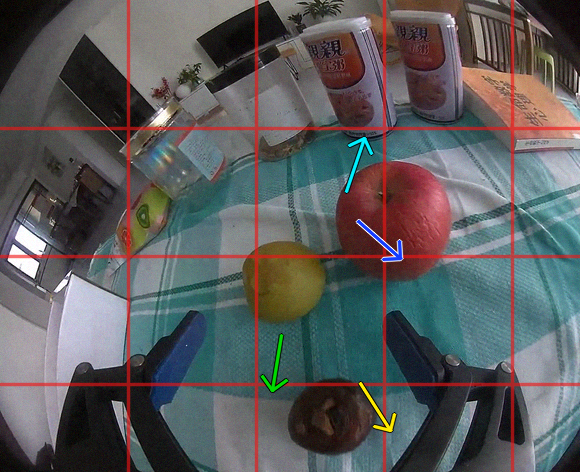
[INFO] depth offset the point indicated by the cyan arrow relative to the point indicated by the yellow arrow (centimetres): 10.6
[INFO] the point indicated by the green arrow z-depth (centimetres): 12.6
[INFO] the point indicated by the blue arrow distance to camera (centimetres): 9.4
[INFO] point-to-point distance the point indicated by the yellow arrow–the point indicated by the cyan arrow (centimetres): 23.5
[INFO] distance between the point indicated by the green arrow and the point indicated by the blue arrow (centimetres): 11.3
